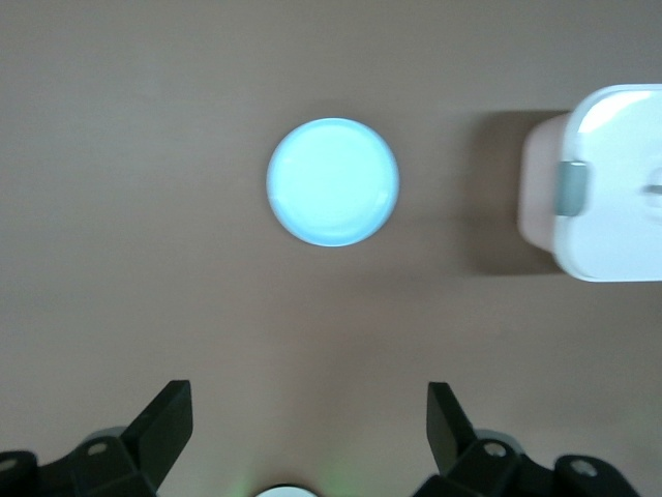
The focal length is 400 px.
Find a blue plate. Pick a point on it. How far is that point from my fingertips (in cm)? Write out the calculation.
Where the fingertips would meet: pixel (309, 404), depth ~ 16.4 cm
Blue plate: pixel (332, 176), depth ~ 60.0 cm
Ahead = object depth - fingertip depth = 60.0 - 16.4 = 43.6 cm
Right of the fingertips ~ 0.8 cm
Down from the fingertips ~ -17.6 cm
Straight-line distance = sqrt(ahead**2 + right**2 + down**2) = sqrt(43.6**2 + 0.8**2 + (-17.6)**2) = 47.0 cm
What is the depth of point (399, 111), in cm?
59.3
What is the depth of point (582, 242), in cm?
49.2
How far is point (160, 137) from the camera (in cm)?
57.2
